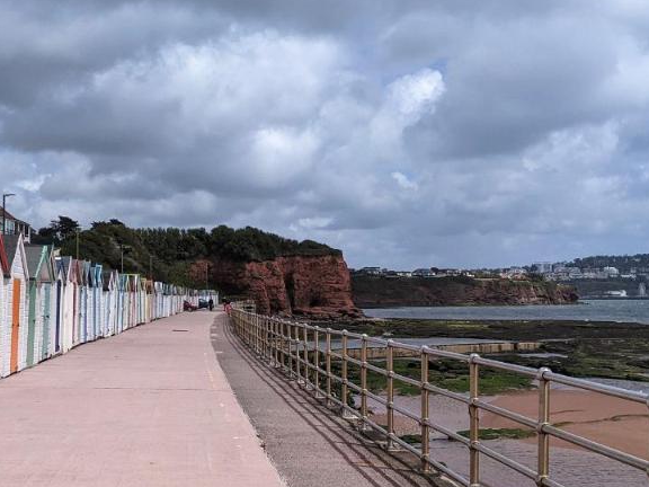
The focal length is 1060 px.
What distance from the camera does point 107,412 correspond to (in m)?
14.1

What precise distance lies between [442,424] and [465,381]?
10066mm

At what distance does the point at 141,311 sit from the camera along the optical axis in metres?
56.4

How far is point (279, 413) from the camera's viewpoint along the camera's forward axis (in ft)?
48.7

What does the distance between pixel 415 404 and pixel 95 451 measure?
12.0 meters

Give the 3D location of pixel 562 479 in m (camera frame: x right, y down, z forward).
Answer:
(2.90, 2.88, 12.85)

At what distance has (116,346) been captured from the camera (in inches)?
1272

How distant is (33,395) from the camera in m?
16.4

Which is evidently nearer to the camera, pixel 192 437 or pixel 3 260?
pixel 192 437

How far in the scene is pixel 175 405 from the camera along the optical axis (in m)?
15.2

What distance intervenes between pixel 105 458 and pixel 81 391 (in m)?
7.16

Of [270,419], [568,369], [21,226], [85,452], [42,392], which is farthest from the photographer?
[21,226]

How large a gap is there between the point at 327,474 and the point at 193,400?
21.8 feet

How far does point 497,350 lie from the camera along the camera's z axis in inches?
2048

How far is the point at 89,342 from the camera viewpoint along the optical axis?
34.6 meters

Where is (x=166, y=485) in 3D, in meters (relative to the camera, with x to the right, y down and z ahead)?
(-1.32, 2.02, 8.70)

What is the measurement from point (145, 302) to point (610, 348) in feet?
82.3

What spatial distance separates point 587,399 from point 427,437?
17.0 meters

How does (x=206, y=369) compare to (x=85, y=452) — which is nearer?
(x=85, y=452)

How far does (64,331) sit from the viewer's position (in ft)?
94.1

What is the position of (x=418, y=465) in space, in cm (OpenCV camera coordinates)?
(93, 220, 1042)

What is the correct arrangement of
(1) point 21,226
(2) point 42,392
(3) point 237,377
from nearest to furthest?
(2) point 42,392 < (3) point 237,377 < (1) point 21,226
